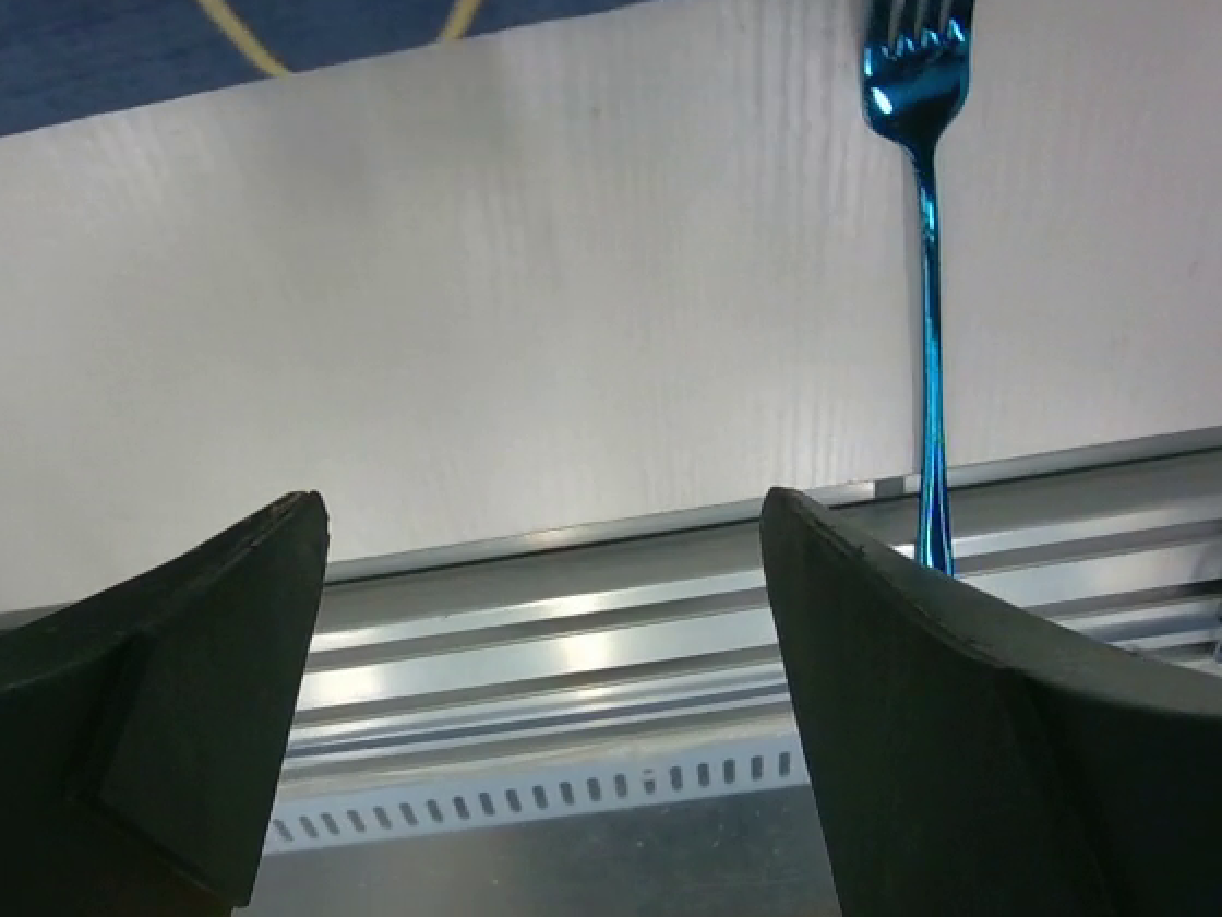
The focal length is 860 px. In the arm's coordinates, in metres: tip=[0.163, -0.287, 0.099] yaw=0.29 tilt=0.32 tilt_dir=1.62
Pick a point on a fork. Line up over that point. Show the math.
Fork: pixel (924, 204)
Where the gripper would land: (518, 301)
Offset right in the image ≈ 0.099 m
Offset up in the image ≈ 0.025 m
Image right, in the arm's axes = (cos(yaw), sin(yaw)) = (cos(0.29), sin(0.29)) = (0.958, 0.286)
Image up, in the arm's axes = (-sin(yaw), cos(yaw)) = (-0.286, 0.958)
Move = offset right × image right + offset up × image up = 0.099 × (0.958, 0.286) + 0.025 × (-0.286, 0.958) = (0.088, 0.052) m
Target = tip + move = (0.163, -0.287) + (0.088, 0.052) = (0.251, -0.235) m
Length of the move = √(0.088² + 0.052²) = 0.102 m
Lined up already (within 0.02 m)? 0.102 ≥ 0.02, so no
